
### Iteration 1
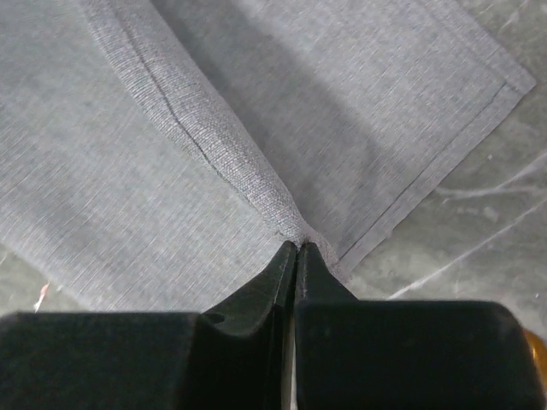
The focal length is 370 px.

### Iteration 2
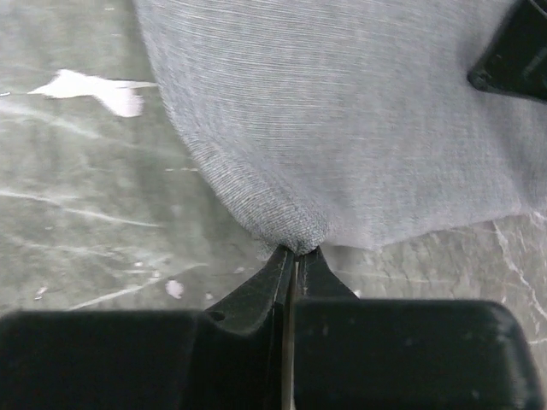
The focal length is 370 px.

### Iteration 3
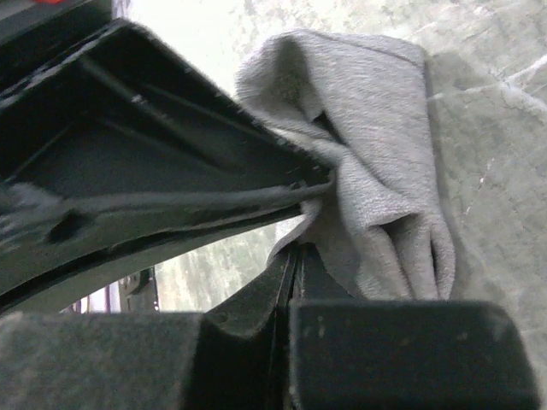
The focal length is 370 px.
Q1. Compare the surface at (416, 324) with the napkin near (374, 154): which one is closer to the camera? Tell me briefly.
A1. Going with the surface at (416, 324).

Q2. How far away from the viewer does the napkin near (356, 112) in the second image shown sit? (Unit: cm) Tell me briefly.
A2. That's 18.0 cm.

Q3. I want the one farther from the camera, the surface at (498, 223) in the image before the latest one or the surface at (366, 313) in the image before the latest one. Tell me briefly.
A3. The surface at (498, 223) in the image before the latest one sits farther back.

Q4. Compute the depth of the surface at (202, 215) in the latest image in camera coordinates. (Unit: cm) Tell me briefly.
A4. The camera is 10.2 cm from the surface at (202, 215) in the latest image.

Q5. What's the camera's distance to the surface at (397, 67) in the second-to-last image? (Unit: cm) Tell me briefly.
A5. Around 18.5 cm.

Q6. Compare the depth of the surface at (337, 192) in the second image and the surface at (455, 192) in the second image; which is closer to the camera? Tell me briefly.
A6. It looks like the surface at (337, 192) in the second image is nearer.

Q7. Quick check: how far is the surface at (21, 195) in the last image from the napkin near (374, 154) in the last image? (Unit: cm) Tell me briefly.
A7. Around 9.6 cm, point to point.

